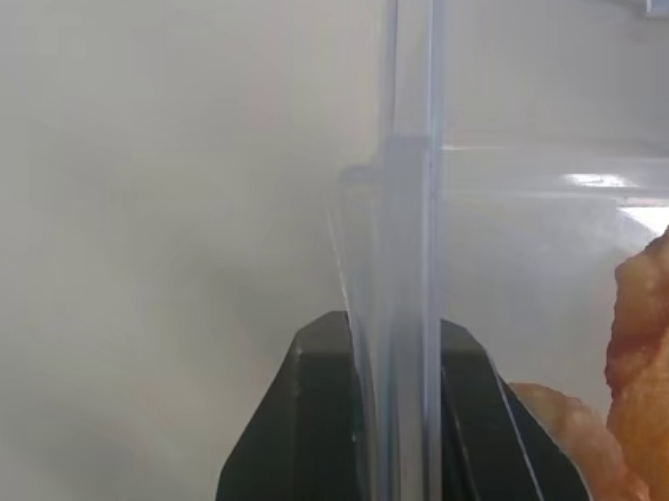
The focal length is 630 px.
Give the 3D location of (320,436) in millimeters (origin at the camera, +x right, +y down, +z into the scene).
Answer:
(-2, 20, 65)

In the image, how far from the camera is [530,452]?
66 mm

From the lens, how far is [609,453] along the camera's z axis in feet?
0.332

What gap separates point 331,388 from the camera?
0.071 meters

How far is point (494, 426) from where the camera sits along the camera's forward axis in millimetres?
68

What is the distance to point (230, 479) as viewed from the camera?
0.064m

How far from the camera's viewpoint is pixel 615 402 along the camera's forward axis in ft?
0.355

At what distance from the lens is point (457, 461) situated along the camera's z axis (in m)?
0.066

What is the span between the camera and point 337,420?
0.067m

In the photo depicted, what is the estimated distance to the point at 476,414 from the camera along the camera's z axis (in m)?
0.069
